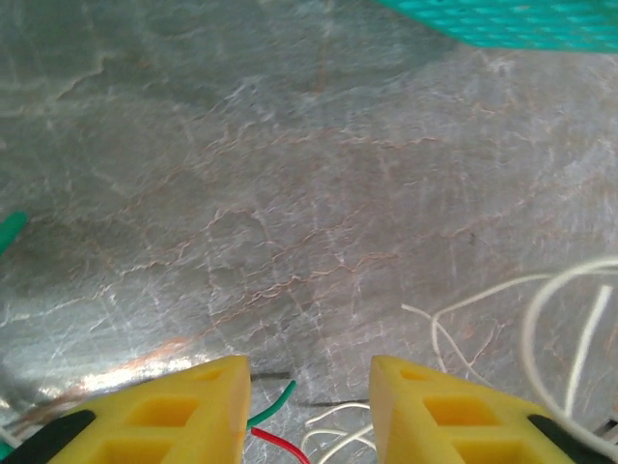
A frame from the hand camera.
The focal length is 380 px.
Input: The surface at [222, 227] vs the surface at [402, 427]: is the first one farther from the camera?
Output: yep
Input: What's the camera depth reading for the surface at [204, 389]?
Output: 0.074 meters
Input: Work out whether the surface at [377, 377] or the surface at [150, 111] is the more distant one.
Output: the surface at [150, 111]
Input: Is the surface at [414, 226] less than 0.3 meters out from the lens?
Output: yep
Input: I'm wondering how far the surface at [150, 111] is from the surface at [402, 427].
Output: 0.111 meters
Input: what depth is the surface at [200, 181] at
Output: 0.132 meters
